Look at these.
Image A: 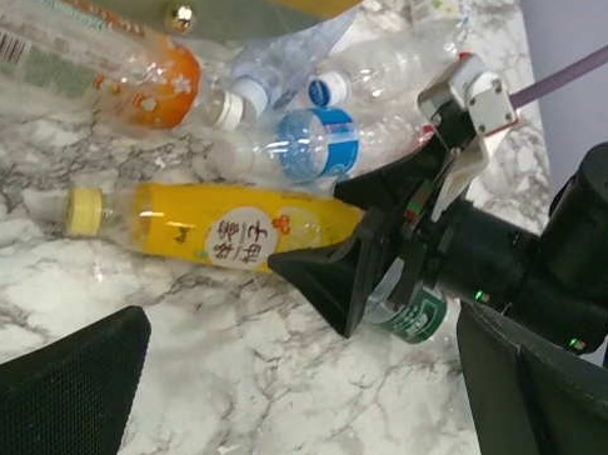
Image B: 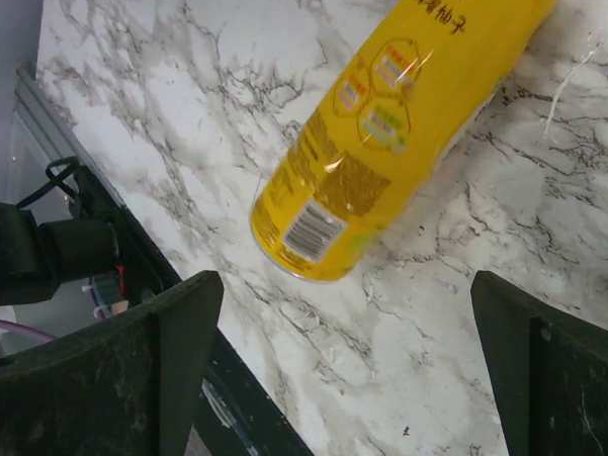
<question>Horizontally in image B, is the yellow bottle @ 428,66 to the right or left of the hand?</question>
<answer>right</answer>
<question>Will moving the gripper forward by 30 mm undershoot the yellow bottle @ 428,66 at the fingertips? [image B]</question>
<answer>Yes.</answer>
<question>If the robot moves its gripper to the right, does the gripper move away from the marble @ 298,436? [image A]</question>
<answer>Yes.</answer>
